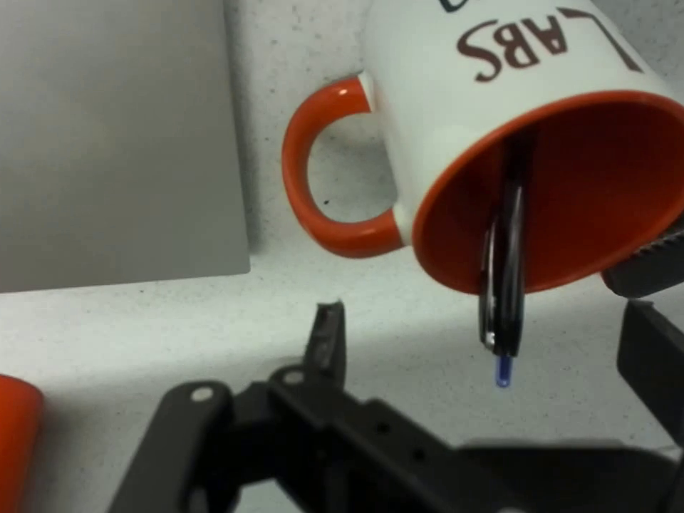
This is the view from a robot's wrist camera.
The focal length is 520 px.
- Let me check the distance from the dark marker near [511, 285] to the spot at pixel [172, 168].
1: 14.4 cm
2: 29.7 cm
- 1
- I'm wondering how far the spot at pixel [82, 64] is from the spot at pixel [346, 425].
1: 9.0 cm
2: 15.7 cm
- 2
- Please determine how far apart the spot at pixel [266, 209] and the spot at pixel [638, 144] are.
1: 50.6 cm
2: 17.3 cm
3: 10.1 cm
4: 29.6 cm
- 2
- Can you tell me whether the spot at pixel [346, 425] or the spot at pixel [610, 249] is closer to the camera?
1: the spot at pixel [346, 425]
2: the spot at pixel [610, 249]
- 1
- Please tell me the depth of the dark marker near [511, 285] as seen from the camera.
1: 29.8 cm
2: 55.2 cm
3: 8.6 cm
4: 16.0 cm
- 4
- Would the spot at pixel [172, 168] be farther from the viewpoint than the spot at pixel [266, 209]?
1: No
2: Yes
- 1
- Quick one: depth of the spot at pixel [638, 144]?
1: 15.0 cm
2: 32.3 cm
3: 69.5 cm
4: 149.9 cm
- 1
